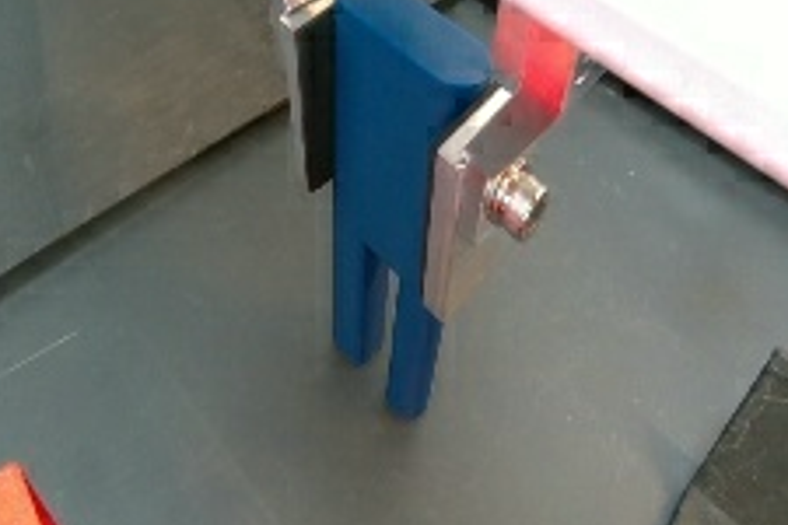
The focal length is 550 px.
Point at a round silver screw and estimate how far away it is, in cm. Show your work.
Location: (516, 201)
Endpoints: (490, 180), (539, 213)
Span in the image = sqrt((539 - 490)^2 + (213 - 180)^2) = 59 px
True span ≈ 1.1 cm
Depth = focal length * true span / span in the image = 550 * 1.1 / 59 = 10.3 cm
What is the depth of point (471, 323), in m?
0.210
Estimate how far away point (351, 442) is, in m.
0.182
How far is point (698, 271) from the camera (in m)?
0.231
